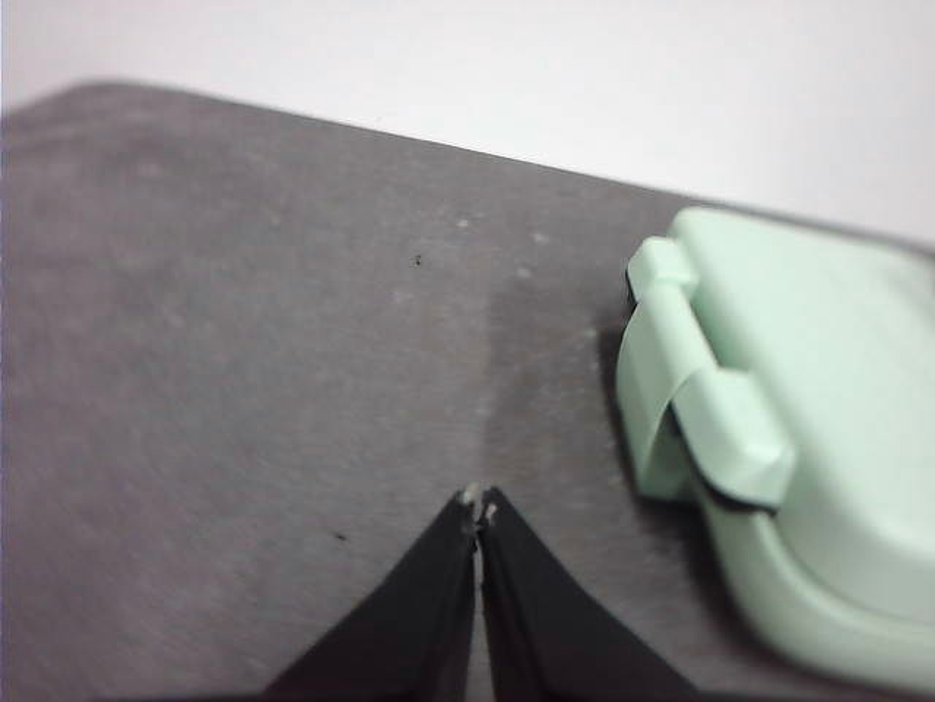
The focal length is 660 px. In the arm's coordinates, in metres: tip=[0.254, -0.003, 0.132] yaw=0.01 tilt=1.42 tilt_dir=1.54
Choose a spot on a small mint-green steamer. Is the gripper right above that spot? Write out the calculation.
Small mint-green steamer: pixel (777, 361)
Going straight down, the gripper lands: below the picture
Error right in the picture ~ 0.121 m
Error up in the picture ~ 0.119 m
Picture right, in the arm's axes = (cos(yaw), sin(yaw)) = (cos(0.01), sin(0.01)) = (1.000, 0.010)
Picture up, in the arm's axes = (-sin(yaw), cos(yaw)) = (-0.010, 1.000)
Move = error right * picture right + error up * picture up = 0.121 * (1.000, 0.010) + 0.119 * (-0.010, 1.000) = (0.120, 0.120) m
Target = tip + move = (0.254, -0.003) + (0.120, 0.120) = (0.374, 0.117) m
Length of the move = sqrt(0.120**2 + 0.120**2) = 0.170 m
Lined up (within 0.02 m)? 0.170 >= 0.02, so no
